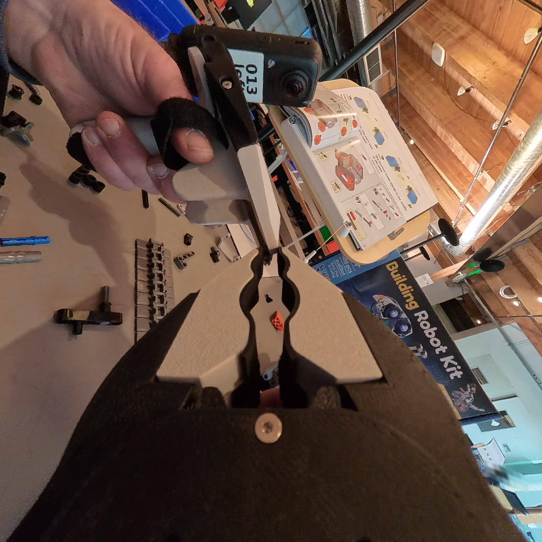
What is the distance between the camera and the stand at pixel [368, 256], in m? 0.387 m
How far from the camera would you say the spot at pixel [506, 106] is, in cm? 274.1 cm
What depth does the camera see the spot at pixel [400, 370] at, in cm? 6.6 cm
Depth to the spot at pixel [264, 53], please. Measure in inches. 6.9 in
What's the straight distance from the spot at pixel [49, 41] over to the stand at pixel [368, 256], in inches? 16.0 in
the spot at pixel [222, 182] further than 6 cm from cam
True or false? true
